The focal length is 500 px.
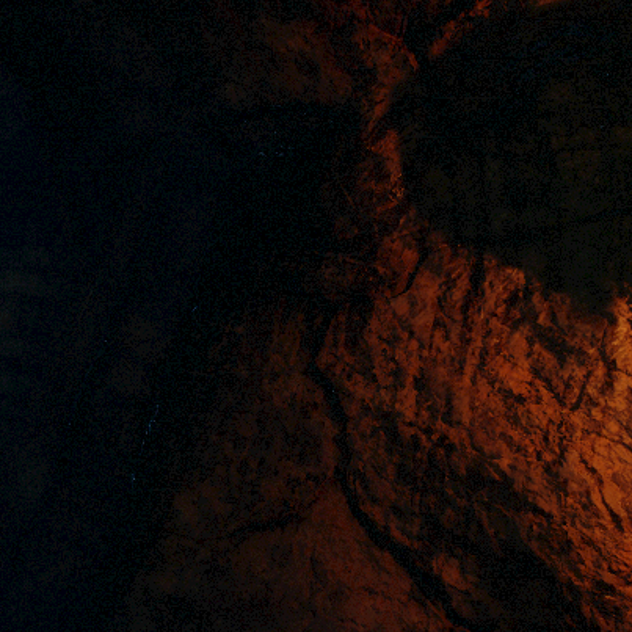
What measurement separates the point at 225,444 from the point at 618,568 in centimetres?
259

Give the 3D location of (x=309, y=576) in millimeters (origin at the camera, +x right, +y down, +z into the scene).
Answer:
(-46, 1877, 3398)

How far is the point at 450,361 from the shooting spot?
372 cm

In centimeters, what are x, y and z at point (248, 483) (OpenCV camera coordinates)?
(-52, 130, 367)

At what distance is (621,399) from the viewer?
330 cm

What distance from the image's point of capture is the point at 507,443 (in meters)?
3.39

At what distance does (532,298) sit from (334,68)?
2.11m

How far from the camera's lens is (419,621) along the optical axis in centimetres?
325

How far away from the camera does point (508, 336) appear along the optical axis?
146 inches

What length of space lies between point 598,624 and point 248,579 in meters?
2.11

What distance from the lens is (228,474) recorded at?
3696 millimetres

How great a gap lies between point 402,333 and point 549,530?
1586 millimetres

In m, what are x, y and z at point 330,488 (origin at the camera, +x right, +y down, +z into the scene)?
(0.10, 1.31, 3.65)

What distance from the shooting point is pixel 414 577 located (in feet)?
11.0

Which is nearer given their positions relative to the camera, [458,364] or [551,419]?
[551,419]

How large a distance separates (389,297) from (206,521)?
2.19m

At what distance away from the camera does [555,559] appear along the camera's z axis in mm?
3044

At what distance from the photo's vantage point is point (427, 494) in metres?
3.47

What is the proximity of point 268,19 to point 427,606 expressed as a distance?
4.03 m
